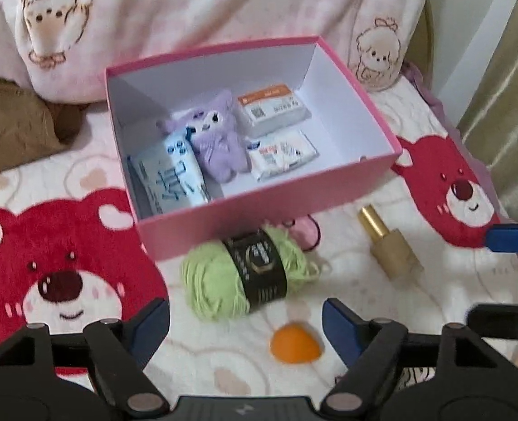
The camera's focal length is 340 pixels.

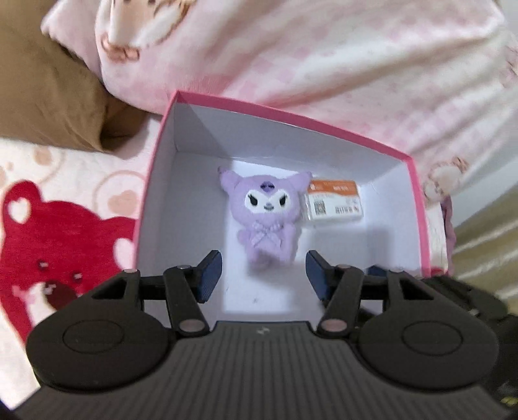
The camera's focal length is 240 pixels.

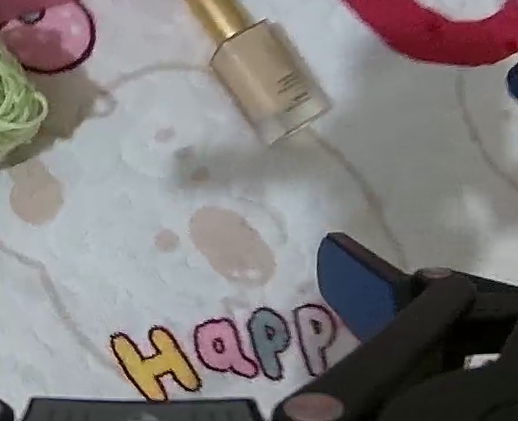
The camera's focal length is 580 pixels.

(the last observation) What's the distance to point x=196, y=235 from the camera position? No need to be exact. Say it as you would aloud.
thirty-one centimetres

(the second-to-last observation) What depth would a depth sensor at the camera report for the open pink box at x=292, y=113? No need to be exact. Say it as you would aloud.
twenty-one centimetres

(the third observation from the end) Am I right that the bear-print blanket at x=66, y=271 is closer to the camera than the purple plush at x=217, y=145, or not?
yes

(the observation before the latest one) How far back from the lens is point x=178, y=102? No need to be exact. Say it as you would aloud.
twenty centimetres

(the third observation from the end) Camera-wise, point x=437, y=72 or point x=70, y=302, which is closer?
point x=70, y=302

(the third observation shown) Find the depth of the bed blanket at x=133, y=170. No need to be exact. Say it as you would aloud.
thirty-one centimetres

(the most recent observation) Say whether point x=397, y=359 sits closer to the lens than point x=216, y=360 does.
yes

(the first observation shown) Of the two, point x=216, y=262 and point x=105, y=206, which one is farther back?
point x=105, y=206

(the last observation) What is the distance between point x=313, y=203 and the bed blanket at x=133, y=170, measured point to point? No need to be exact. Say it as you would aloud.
ten centimetres

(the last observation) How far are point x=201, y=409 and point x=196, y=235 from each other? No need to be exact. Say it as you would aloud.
twenty-five centimetres

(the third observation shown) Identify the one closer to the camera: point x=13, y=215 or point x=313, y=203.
point x=13, y=215

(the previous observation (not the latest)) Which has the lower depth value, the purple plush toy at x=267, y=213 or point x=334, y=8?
point x=334, y=8

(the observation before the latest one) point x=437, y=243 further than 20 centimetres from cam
yes

